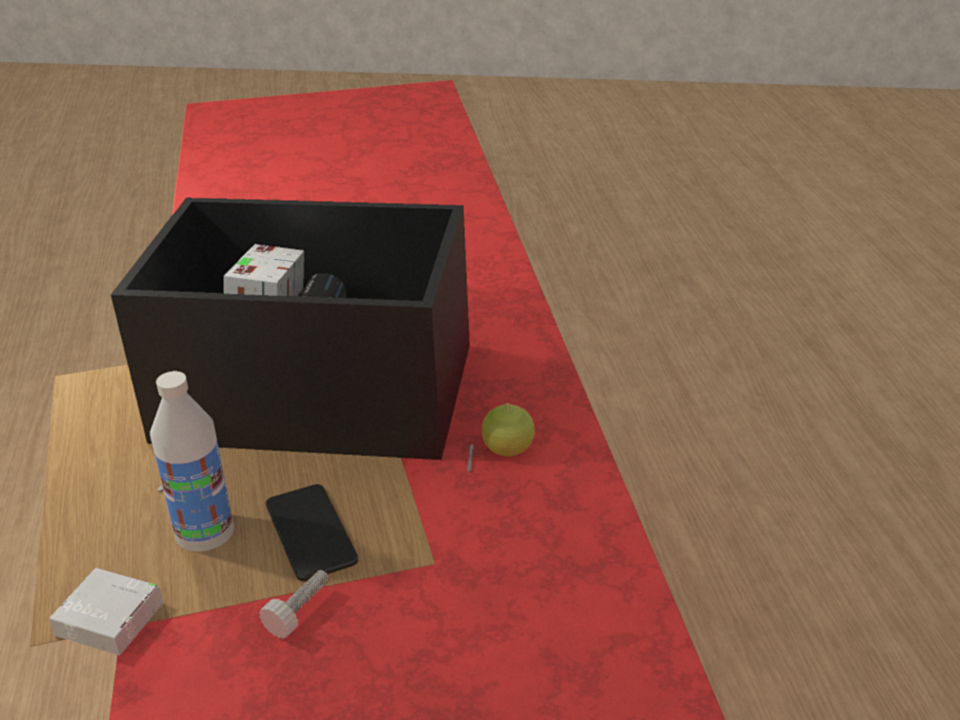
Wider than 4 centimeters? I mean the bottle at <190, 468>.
Yes.
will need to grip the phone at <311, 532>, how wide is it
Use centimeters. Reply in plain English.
7.1 centimeters
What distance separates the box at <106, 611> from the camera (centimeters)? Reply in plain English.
Roughly 117.7 centimeters from the viewpoint.
